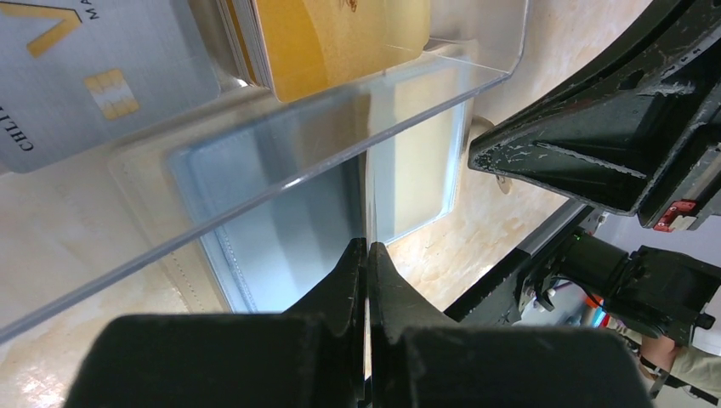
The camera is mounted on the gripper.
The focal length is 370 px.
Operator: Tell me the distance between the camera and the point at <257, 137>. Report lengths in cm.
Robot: It's 12.0 cm away.
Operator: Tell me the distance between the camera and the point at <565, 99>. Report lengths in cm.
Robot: 16.5 cm, roughly.
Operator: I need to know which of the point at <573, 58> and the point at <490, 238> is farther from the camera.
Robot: The point at <490, 238> is further away.
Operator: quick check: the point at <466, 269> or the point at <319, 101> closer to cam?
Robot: The point at <319, 101> is nearer.
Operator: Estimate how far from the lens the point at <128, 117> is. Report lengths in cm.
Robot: Depth: 9.7 cm.
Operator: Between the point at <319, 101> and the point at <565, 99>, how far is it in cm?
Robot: Somewhere around 11.2 cm.
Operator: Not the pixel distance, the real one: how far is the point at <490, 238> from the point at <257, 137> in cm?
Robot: Roughly 24.5 cm.
